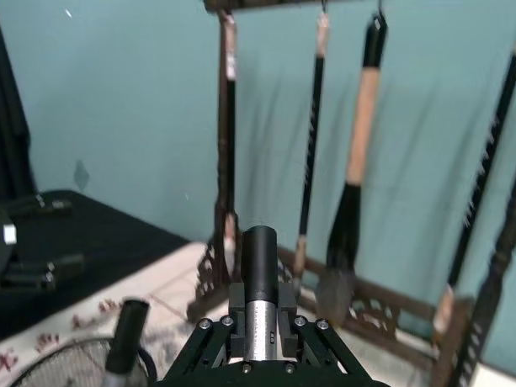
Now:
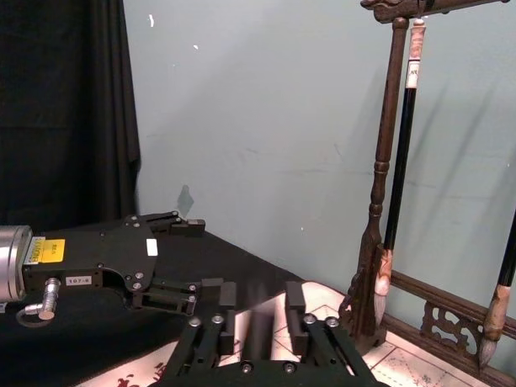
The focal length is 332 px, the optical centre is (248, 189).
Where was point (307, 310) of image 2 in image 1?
[187, 268]
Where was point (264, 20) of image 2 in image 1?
out of view
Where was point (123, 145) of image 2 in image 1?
[4, 119]
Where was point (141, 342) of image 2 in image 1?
[23, 319]
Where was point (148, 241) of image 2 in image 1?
[6, 229]
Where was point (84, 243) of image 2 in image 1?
out of view
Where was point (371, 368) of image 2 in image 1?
hidden
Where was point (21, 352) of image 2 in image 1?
out of view
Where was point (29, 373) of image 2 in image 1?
out of view
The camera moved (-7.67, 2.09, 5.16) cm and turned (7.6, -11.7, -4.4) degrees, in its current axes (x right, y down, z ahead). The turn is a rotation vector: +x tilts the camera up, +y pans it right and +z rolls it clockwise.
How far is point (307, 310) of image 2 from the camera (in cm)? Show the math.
Match in image 1: (187, 268)
Lens distortion: small
Corrected for the turn = (187, 268) rotated by (-7.6, 11.7, 4.4) degrees = (247, 312)
Parallax in x = 247 - 307 = -60 px
Pixels from centre = 247 - 248 = -1 px
Depth = (focal length · move right - pixels from centre · move ahead) / parallax = (332 · (-7.67) - (-1) · 5.16) / (-60) = (-2546.44 - (-5.16)) / (-60) = -2541.28 / (-60) = 42.4 cm
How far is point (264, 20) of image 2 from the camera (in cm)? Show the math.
Match in image 1: out of view, so can't triangulate
Estimated depth ≈ 51.6 cm
